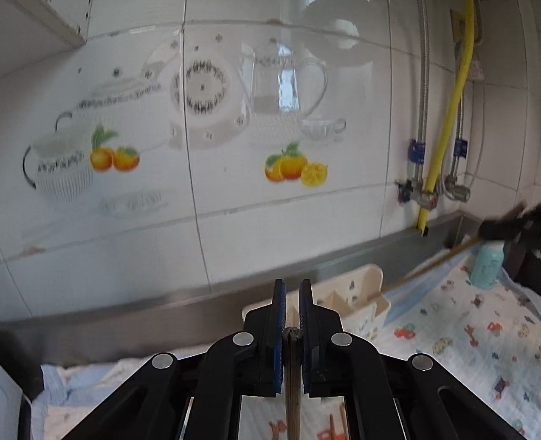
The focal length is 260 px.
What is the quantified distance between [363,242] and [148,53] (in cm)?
46.3

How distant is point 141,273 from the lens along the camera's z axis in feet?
1.09

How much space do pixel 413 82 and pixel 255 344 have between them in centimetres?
50.6

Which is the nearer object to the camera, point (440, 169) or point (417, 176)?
point (417, 176)

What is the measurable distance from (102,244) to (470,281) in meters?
0.73

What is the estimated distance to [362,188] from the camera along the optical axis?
426mm

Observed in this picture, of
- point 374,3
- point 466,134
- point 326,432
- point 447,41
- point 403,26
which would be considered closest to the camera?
point 326,432

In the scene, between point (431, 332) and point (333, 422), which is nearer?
point (333, 422)

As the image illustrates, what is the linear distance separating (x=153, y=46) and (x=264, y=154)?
0.673 ft

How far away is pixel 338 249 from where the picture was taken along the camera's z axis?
45.3 centimetres

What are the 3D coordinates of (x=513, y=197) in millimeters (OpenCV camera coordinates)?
(577, -57, 423)

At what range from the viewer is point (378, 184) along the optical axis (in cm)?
43.8

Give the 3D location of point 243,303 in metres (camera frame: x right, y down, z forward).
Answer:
(-0.041, 0.125, 0.382)

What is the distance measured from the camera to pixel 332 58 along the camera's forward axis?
320 mm

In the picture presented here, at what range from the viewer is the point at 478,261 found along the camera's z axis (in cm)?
45.3

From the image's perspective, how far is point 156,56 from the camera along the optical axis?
0.793 feet

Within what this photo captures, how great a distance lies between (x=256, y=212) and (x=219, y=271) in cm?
10.3

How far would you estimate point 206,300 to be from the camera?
1.167ft

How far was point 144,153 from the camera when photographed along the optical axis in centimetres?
28.1

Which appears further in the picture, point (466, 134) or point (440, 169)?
point (466, 134)

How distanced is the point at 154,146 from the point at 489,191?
28.38 inches

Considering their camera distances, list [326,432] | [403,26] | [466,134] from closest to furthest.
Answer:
[326,432]
[403,26]
[466,134]

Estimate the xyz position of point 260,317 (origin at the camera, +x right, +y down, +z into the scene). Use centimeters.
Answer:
(-0.4, 3.4, 8.8)
